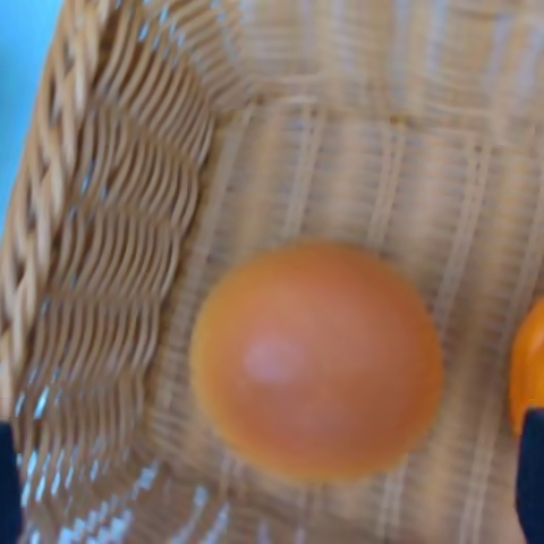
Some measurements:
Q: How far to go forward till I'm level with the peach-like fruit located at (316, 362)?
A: 54mm.
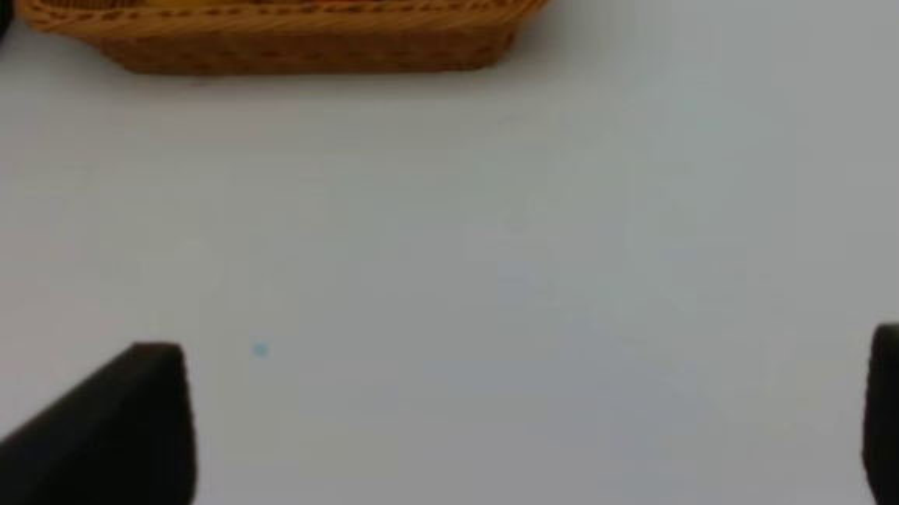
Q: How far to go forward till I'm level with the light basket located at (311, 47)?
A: 417mm.
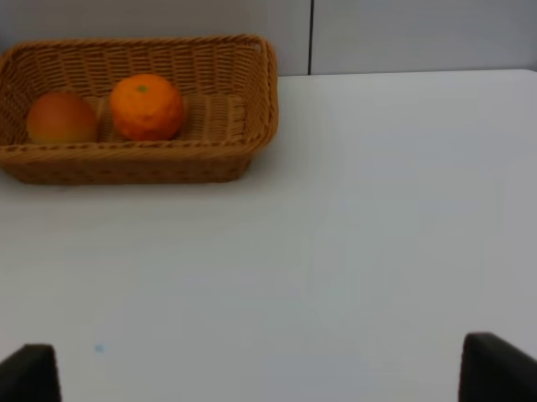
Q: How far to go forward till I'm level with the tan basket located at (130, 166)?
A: 414mm.
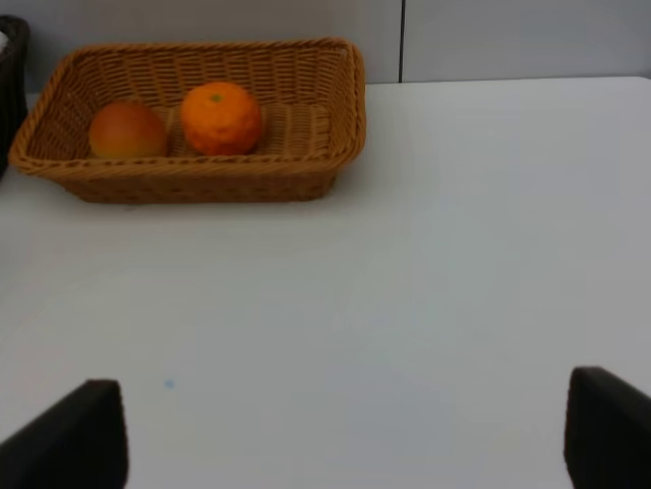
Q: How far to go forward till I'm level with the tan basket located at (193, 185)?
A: 417mm.
